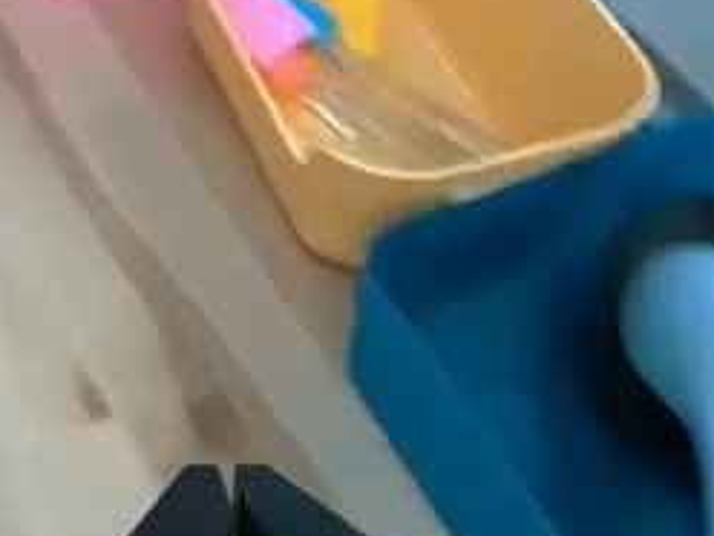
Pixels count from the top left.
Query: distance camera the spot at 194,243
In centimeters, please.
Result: 40.3
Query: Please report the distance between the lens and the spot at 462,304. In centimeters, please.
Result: 41.4
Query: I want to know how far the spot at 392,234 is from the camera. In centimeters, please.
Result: 34.6
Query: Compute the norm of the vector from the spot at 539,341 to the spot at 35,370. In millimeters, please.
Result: 207
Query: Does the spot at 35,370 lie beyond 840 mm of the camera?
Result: No
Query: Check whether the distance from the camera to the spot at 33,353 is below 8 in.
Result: No
